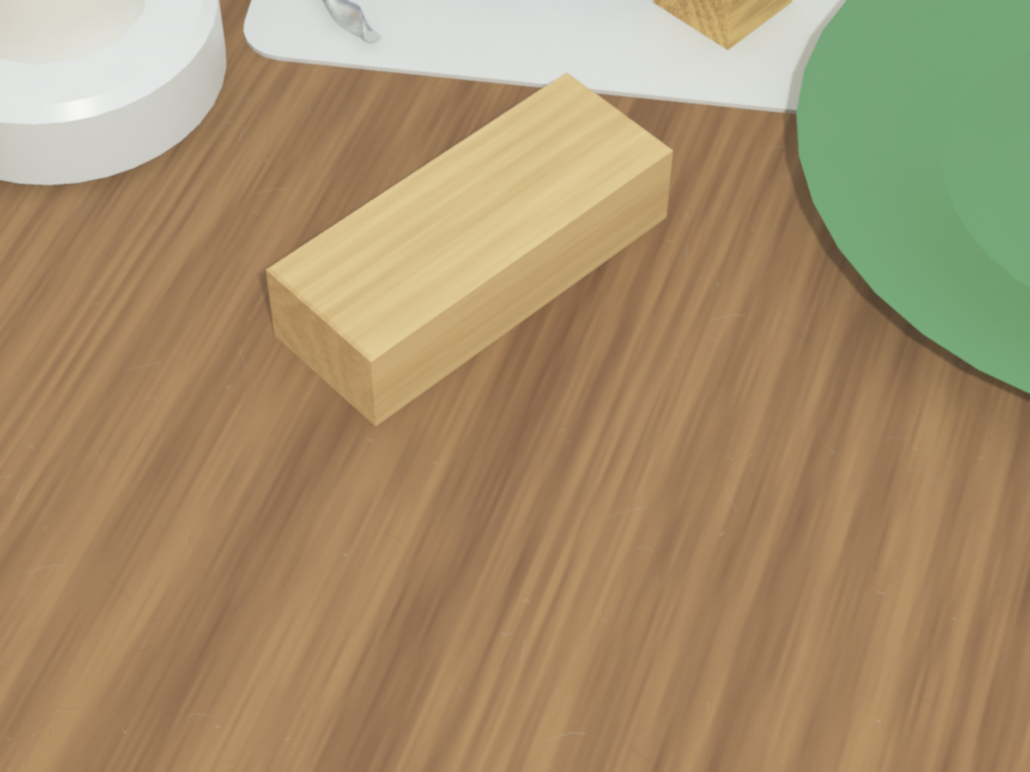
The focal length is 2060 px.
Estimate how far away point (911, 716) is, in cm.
54.5
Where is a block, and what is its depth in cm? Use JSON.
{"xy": [469, 246], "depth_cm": 60.2}
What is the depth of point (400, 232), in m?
0.605
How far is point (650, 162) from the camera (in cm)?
62.4
